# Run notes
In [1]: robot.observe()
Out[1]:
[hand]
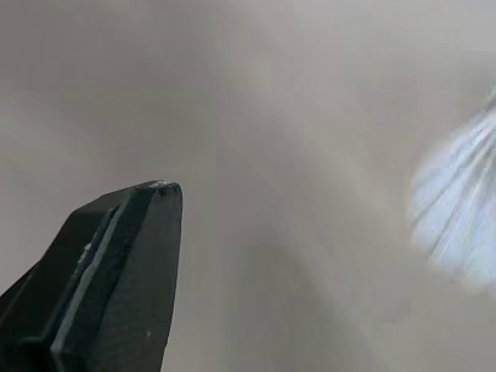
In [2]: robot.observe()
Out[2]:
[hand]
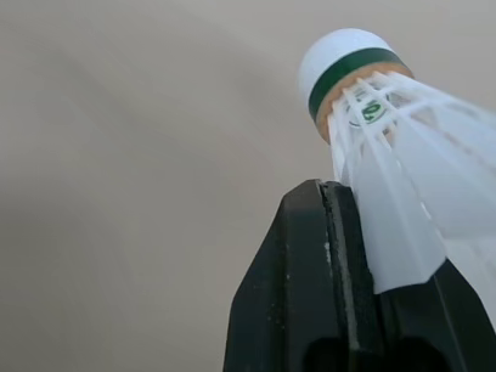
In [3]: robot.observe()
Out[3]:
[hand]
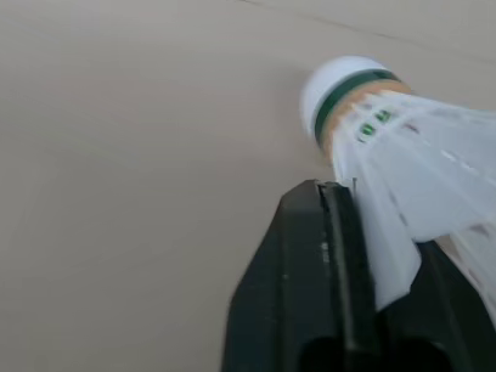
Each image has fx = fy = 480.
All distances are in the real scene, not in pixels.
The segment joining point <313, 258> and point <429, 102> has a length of 2.3 inches.
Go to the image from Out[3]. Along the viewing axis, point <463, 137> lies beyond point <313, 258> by 1.1 inches.
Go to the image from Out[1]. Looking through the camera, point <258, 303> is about 4.9 inches away.
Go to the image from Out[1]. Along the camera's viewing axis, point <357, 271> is 5.5 inches out.
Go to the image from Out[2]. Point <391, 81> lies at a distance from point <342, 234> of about 1.9 inches.
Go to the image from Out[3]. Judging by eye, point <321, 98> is 4.7 inches from the camera.
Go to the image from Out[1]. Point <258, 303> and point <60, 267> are 2.7 inches apart.
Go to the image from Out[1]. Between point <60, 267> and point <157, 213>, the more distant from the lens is point <157, 213>.
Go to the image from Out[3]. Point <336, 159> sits 4.4 inches from the camera.
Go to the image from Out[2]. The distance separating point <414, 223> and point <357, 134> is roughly 1.2 inches.
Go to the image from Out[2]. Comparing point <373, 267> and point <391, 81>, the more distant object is point <391, 81>.
